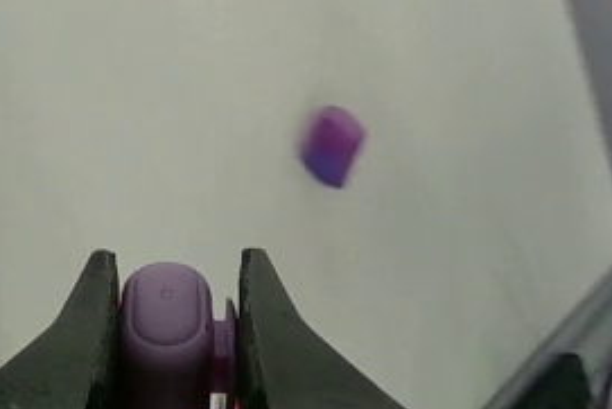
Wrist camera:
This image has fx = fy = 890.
farther item, the small stubby purple cap located at (330,143) vs the pale pink marker located at (175,353) = the small stubby purple cap
breadth of the small stubby purple cap located at (330,143) = 0.025 meters
